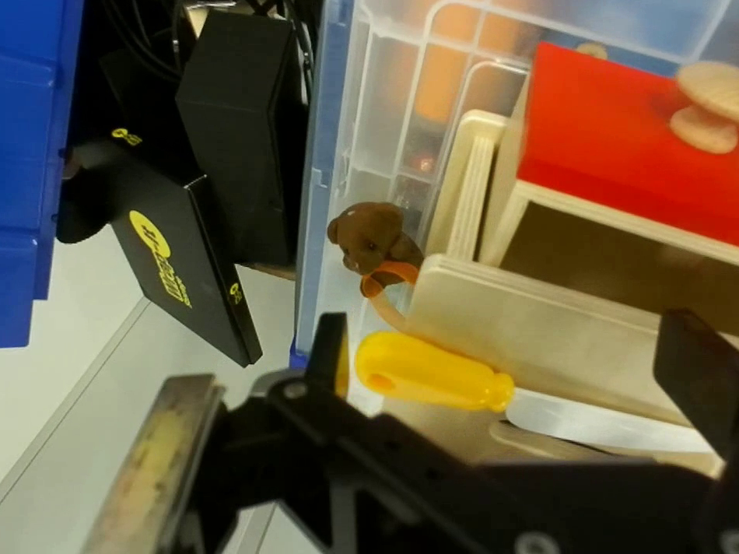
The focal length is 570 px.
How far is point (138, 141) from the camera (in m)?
0.420
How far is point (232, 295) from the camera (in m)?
0.497
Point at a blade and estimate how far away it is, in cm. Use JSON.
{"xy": [547, 415], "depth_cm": 20.7}
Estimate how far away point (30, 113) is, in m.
0.344
